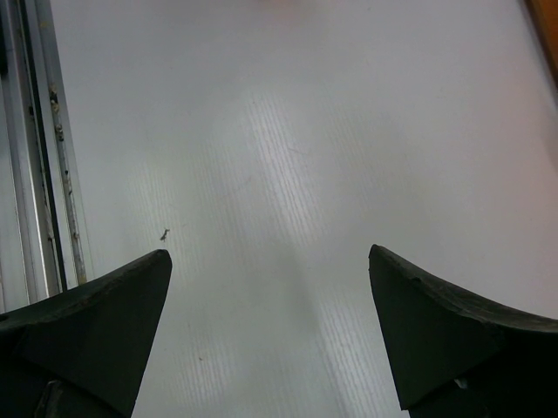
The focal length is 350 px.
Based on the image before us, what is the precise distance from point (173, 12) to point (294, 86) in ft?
0.531

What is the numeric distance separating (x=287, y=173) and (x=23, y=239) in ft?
0.841

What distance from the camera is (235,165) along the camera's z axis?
33.6cm

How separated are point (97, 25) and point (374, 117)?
31.6 cm

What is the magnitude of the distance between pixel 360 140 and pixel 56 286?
318 mm

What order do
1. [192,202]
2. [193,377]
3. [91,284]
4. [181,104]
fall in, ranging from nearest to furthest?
1. [91,284]
2. [193,377]
3. [192,202]
4. [181,104]

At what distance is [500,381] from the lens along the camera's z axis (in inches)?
2.41

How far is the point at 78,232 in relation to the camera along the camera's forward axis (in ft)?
1.057

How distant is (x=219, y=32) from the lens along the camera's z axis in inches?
14.54

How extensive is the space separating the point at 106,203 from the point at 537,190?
0.413 meters

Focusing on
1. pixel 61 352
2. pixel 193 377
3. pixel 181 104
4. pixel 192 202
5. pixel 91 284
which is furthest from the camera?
pixel 181 104

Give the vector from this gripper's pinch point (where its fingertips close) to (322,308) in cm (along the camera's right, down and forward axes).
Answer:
(4.2, 6.7, 15.6)

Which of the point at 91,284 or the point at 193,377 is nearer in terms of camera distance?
the point at 91,284

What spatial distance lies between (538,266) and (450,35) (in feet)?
0.826

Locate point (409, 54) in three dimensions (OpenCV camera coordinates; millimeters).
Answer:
(136, -166, 361)

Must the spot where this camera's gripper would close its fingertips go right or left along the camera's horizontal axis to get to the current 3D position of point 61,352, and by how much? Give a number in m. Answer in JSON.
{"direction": "left", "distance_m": 0.043}

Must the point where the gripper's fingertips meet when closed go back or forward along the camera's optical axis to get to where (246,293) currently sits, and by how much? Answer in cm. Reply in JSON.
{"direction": "forward", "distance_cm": 15.9}

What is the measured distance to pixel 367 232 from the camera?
320 mm

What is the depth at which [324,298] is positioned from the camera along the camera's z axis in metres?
0.307

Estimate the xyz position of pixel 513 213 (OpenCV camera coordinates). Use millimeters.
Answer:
(220, 2, 322)

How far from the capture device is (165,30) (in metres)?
0.371

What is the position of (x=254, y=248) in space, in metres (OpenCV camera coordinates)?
(-0.024, 0.034, 0.317)

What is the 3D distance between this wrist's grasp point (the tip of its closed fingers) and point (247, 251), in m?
0.171

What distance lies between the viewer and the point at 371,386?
0.290 m

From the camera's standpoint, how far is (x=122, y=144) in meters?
0.342

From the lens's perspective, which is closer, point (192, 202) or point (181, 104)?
point (192, 202)
